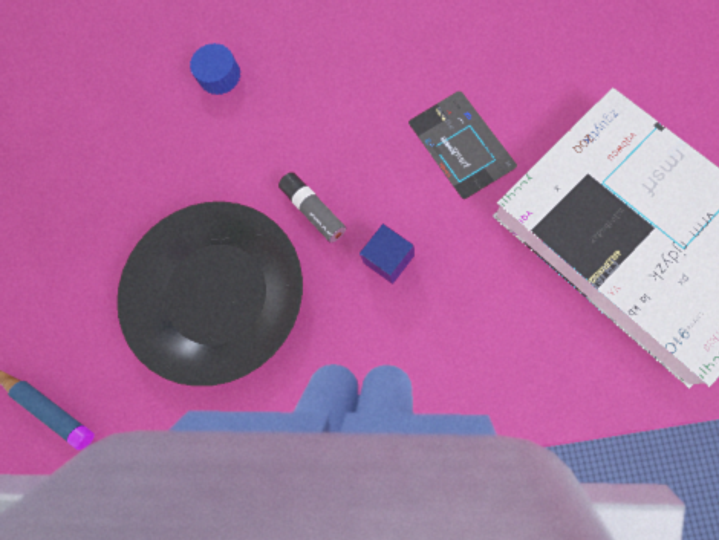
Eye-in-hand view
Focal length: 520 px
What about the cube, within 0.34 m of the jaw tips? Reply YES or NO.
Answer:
YES.
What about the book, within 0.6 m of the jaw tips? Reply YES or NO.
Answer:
YES.
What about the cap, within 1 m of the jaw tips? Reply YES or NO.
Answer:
YES.
